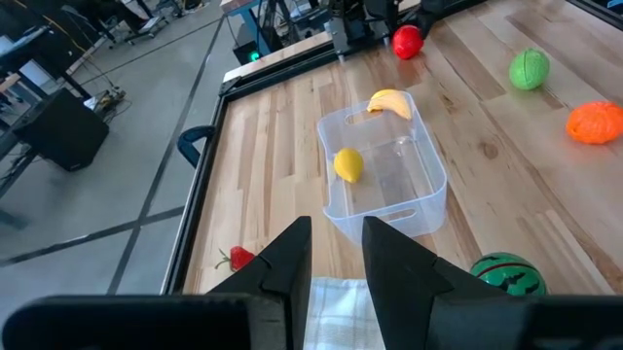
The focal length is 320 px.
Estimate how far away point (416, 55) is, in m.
0.646
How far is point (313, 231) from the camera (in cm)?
45.9
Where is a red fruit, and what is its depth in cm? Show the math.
Location: (407, 43)
Endpoints: (400, 28), (414, 56)
Apparent size = √((414 - 400)² + (56 - 28)²) = 31 px
Physical size ≈ 6.1 cm
Depth = focal length · physical size / apparent size = 320 · 6.1 / 31 = 63.0 cm
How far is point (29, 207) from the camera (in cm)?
323.5
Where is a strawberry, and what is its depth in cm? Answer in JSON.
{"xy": [238, 258], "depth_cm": 45.7}
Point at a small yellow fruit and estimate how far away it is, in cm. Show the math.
Location: (348, 160)
Endpoints: (338, 153), (360, 175)
Apparent size = √((360 - 338)² + (175 - 153)²) = 31 px
Physical size ≈ 4.7 cm
Depth = focal length · physical size / apparent size = 320 · 4.7 / 31 = 48.5 cm
